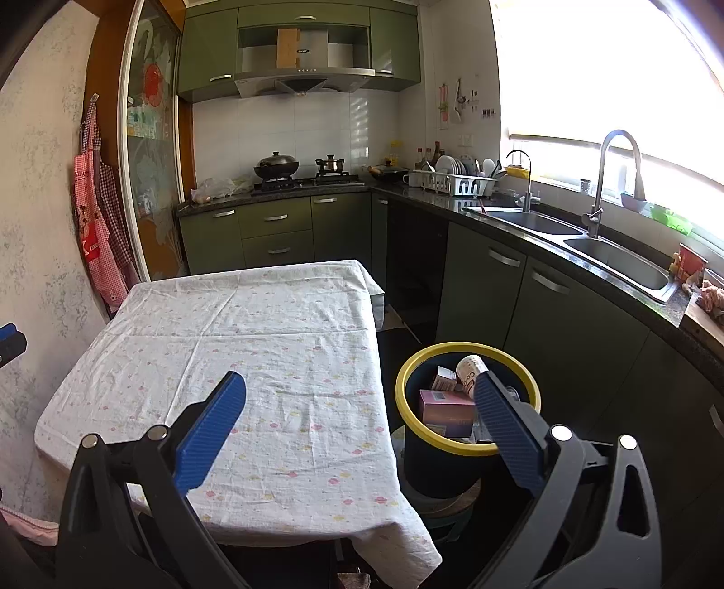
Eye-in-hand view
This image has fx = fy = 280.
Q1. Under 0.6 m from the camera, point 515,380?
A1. yes

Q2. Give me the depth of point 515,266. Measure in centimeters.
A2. ~70.3 cm

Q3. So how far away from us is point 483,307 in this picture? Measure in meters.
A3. ~0.888 m

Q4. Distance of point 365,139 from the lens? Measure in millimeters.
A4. ~2023 mm

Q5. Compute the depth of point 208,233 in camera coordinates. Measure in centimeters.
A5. ~154.1 cm

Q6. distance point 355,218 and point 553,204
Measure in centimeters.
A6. ~120.8 cm

